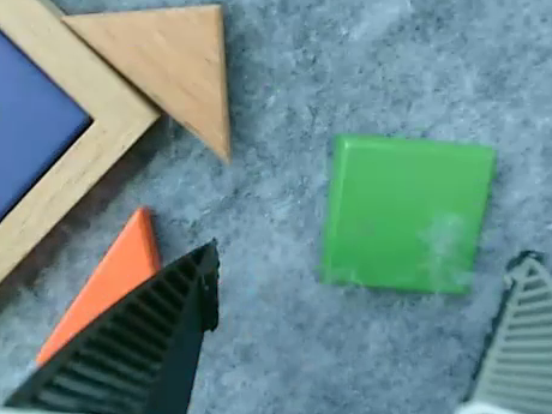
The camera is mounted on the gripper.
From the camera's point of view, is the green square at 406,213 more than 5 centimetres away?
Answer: yes
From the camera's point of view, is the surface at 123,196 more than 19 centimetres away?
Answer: no
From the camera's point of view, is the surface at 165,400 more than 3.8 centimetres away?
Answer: yes
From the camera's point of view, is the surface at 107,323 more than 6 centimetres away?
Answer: yes
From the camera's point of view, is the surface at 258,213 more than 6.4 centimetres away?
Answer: yes
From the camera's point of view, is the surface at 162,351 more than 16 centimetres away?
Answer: no
